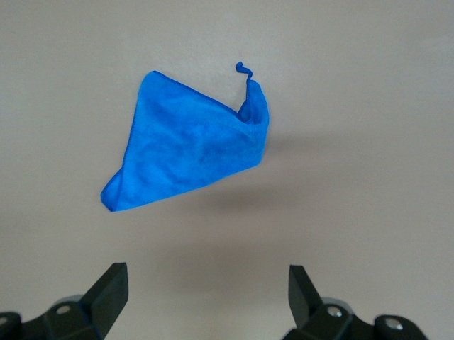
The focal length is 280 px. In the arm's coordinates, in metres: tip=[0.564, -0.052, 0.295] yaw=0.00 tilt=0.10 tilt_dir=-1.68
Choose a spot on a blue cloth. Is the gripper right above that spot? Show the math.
Blue cloth: pixel (189, 141)
Going straight down, the gripper lands at: (222, 169)
Gap right in the image ~ -0.051 m
Gap up in the image ~ 0.048 m
Image right, in the arm's axes = (cos(yaw), sin(yaw)) = (cos(0.00), sin(0.00)) = (1.000, 0.000)
Image up, in the arm's axes = (-sin(yaw), cos(yaw)) = (0.000, 1.000)
Move = gap right * image right + gap up * image up = -0.051 * (1.000, 0.000) + 0.048 * (0.000, 1.000) = (-0.051, 0.048) m
Target = tip + move = (0.564, -0.052) + (-0.051, 0.048) = (0.513, -0.004) m
Distance to move = sqrt((-0.051)**2 + 0.048**2) = 0.070 m
Lined up (within 0.02 m)? 0.070 >= 0.02, so no
